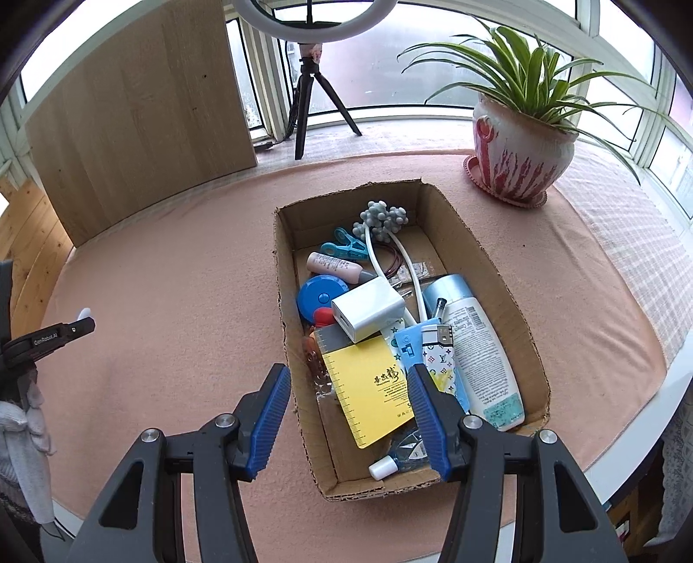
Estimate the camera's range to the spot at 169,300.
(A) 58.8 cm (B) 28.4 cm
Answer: (B)
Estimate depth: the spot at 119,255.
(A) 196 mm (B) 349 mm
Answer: (B)
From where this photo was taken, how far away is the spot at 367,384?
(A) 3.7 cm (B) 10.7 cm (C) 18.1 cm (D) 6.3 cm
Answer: (C)
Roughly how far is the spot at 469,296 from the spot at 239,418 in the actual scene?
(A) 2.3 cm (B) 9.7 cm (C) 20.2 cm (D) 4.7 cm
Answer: (C)
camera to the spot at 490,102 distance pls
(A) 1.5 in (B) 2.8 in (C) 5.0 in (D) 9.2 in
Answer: (D)
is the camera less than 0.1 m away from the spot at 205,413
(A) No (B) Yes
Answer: (A)
